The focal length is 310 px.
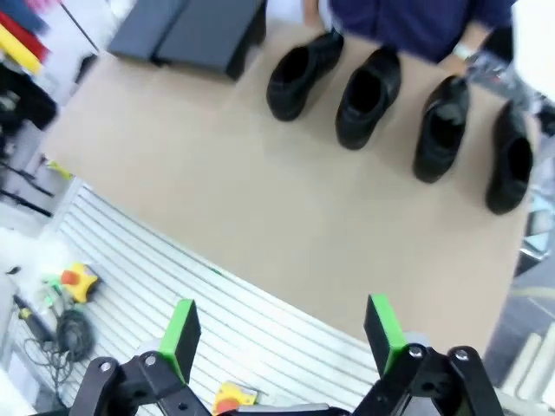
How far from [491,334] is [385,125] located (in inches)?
17.23

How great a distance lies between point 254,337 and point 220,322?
81mm

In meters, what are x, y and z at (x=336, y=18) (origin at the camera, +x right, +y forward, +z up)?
(0.147, 0.672, 0.482)

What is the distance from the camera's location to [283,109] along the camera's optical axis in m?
0.573

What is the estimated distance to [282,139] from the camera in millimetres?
602

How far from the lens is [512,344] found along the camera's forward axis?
1116 millimetres

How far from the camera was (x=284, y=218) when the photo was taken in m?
0.555

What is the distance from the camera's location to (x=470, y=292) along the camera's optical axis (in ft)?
1.512

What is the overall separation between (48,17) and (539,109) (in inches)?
193.90

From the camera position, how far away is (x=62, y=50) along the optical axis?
2372mm

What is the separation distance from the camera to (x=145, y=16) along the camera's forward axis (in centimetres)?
68.3

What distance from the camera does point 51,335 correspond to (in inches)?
26.81

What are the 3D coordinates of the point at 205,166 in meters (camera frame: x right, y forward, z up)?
(-0.142, 0.612, 0.092)

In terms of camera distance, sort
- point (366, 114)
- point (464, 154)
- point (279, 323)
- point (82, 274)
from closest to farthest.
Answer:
point (366, 114) < point (464, 154) < point (279, 323) < point (82, 274)

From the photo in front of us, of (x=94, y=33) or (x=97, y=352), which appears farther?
(x=94, y=33)

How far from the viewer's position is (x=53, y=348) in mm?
651

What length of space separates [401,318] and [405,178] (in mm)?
246

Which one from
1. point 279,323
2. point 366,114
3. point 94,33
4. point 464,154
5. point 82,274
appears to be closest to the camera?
point 366,114

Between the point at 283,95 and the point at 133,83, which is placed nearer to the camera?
the point at 283,95

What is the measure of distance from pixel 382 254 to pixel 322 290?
11.9 cm

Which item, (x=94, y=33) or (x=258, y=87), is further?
(x=94, y=33)

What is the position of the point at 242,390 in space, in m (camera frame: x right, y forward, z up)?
(-0.071, 0.568, -0.357)

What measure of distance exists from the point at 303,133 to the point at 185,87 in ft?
1.048
